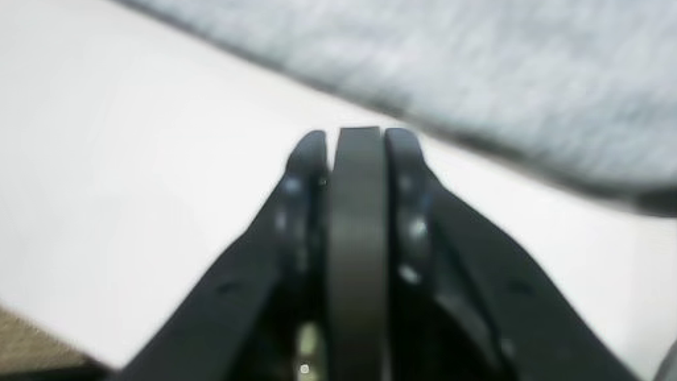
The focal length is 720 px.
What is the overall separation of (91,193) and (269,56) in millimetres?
51

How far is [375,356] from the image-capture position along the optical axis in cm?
9.3

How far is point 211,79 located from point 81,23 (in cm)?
3.4

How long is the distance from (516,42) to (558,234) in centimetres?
4.4

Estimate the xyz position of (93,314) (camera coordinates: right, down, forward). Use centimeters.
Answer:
(-5.3, 2.8, 16.5)

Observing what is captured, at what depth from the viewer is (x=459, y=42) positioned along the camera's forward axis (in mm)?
162

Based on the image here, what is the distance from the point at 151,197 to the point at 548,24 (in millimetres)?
97

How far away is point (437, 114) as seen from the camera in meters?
0.161

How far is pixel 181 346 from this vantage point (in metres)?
0.074

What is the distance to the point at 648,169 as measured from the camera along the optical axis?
0.152 metres

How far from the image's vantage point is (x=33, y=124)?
17.4cm

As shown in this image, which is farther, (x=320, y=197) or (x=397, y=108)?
(x=397, y=108)

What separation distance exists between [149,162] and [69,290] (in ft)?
0.109

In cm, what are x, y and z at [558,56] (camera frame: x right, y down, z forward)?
(5.0, -3.0, 15.9)

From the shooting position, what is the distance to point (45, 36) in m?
0.177

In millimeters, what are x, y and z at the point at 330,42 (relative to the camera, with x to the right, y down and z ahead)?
(-1, -33, 166)

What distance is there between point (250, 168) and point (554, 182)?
0.225ft

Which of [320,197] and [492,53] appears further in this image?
[492,53]

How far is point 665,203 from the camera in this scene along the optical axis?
15.4 cm

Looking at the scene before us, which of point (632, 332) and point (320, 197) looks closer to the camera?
point (320, 197)

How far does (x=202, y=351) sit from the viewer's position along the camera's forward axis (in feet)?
0.240
